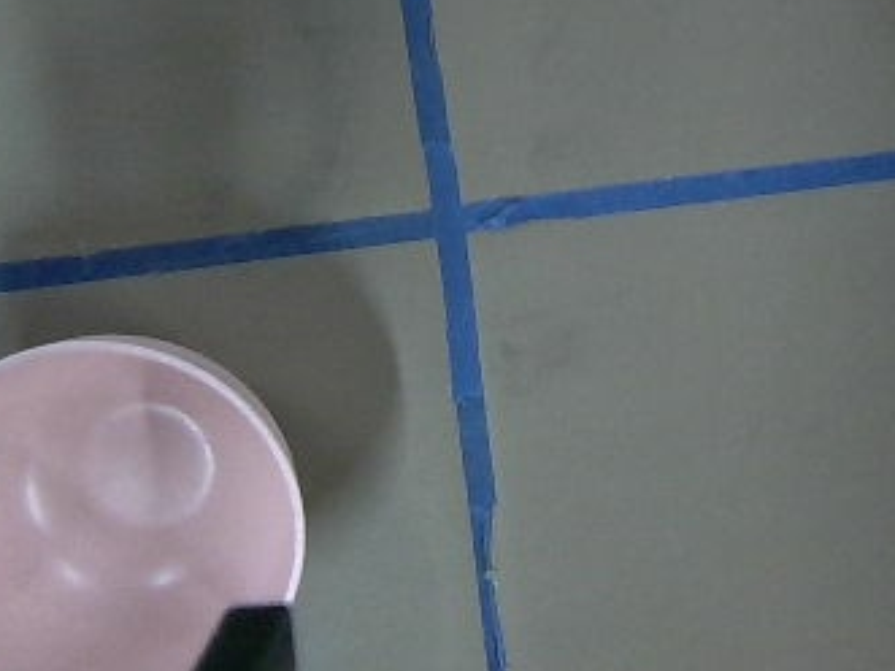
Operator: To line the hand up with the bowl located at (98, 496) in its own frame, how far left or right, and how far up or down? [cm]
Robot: It's 17.5 centimeters to the left and 7.7 centimeters down.
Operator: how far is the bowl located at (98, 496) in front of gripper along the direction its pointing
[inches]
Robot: Something like 10.0 inches.
